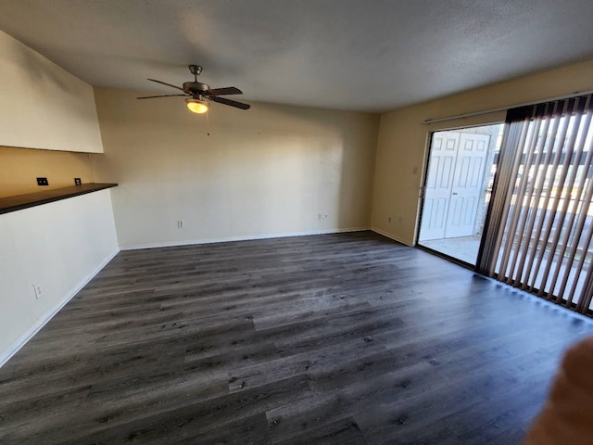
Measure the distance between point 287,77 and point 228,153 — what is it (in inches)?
69.3

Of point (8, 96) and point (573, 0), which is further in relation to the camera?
point (8, 96)

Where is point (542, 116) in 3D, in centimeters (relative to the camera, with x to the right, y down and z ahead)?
(262, -113, 270)

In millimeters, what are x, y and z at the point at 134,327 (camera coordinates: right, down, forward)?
(-1434, 932, 2248)

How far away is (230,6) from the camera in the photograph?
1.70 m

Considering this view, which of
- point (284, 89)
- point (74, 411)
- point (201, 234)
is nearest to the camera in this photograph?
point (74, 411)

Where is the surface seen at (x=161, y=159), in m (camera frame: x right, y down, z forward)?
(-2.15, -1.00, 4.04)

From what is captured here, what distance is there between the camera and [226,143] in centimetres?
430

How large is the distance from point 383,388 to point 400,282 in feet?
5.63

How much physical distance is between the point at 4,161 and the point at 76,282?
1.38 metres

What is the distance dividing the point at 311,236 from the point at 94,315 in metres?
3.51

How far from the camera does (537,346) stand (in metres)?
2.10

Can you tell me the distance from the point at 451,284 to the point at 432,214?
1.80m

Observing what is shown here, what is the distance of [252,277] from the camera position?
325cm

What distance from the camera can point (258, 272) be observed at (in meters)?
3.41

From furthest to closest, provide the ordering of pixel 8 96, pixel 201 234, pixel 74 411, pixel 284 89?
pixel 201 234 > pixel 284 89 > pixel 8 96 > pixel 74 411

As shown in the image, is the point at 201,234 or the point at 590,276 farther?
the point at 201,234

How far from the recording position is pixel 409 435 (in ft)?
4.61

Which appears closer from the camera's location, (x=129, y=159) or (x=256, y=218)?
(x=129, y=159)

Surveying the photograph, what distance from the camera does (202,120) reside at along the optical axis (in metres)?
4.10

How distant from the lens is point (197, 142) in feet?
13.6

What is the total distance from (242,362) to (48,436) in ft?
3.52

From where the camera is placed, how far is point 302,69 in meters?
2.77
